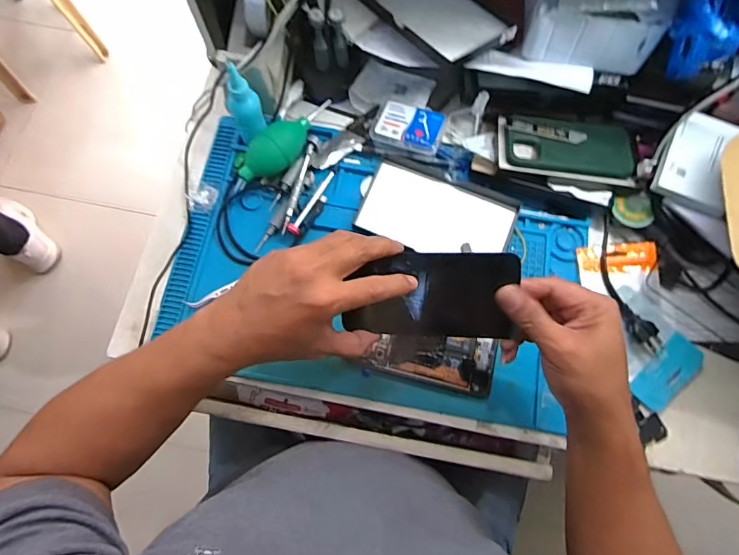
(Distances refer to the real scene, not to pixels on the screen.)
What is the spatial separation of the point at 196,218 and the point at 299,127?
165 mm

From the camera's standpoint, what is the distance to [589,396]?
34.4 centimetres

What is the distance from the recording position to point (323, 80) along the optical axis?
557 mm

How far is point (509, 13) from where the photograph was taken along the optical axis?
1.710ft

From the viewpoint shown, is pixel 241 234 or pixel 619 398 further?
pixel 241 234

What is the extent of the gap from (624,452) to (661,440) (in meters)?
0.166

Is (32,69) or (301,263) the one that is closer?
(301,263)

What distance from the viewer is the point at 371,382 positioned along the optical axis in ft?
1.603

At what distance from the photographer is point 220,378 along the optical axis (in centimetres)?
38.1

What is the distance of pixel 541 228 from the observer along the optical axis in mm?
539

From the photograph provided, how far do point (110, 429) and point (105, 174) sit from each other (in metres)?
1.783

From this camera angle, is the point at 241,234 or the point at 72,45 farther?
the point at 72,45

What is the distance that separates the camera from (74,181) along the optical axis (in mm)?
1684

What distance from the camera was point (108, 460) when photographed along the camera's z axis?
39.2 cm

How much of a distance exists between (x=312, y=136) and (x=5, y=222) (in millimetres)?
1071

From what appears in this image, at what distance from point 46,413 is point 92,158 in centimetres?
166.9

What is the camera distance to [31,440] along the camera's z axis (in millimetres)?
372

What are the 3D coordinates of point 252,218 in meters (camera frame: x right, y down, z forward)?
(-0.140, -0.071, 0.535)

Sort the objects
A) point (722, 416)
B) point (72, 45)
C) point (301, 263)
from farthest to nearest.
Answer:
1. point (72, 45)
2. point (722, 416)
3. point (301, 263)

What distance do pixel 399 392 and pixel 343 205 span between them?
22.6 cm

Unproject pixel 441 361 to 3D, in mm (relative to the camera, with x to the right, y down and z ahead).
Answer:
(78, 91, 483)

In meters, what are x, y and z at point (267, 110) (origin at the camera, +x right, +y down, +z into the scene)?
(-0.122, -0.200, 0.531)

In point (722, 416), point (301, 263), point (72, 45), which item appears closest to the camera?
point (301, 263)
